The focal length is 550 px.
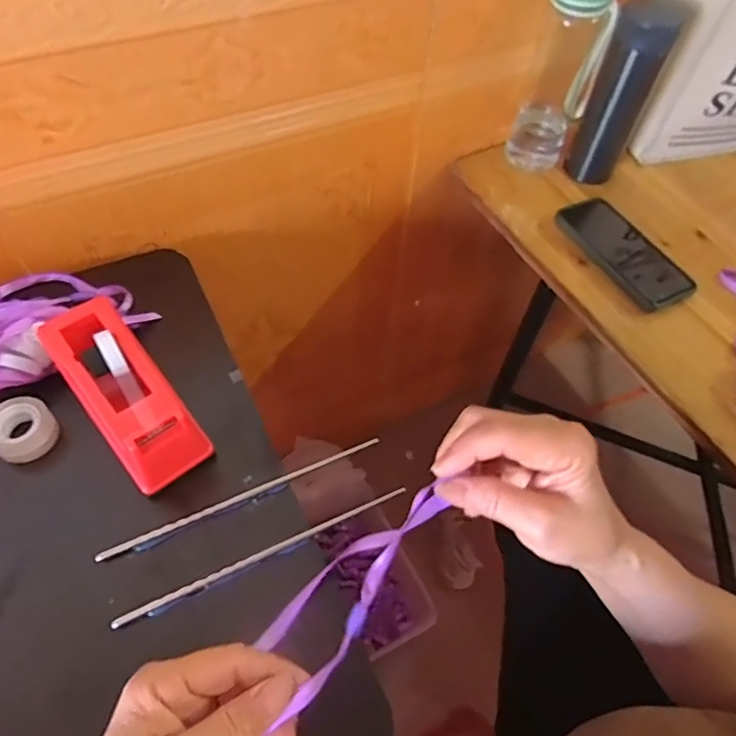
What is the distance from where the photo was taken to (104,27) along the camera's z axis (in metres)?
0.425

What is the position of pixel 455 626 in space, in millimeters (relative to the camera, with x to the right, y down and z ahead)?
(185, 545, 1157)

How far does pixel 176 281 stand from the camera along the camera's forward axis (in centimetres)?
55.2

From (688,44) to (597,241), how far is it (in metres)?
0.302

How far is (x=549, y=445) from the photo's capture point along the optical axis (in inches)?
11.74

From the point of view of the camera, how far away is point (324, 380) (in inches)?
45.48

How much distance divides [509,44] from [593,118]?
138 millimetres

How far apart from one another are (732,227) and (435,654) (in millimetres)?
933

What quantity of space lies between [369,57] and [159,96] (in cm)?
21.5

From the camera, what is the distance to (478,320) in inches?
48.17

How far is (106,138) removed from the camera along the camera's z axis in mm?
494

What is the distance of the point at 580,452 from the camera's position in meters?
0.299

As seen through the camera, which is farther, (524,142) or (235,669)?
(524,142)

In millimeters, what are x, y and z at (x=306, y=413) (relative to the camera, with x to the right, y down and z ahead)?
(-133, 99, 1185)

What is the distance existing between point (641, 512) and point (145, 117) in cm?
137.9

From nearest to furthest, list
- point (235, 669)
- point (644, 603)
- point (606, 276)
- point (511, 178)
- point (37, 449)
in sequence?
point (235, 669) → point (644, 603) → point (37, 449) → point (606, 276) → point (511, 178)

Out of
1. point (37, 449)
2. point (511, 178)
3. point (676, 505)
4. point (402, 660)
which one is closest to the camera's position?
point (37, 449)

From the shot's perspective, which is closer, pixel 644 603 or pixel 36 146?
pixel 644 603

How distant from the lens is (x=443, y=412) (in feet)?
4.248

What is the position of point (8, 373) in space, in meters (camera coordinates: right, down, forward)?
(-0.296, 0.005, 0.452)

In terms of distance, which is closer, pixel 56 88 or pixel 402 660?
pixel 56 88

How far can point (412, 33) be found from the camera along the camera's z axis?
57.3 centimetres

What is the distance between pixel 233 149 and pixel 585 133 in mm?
436
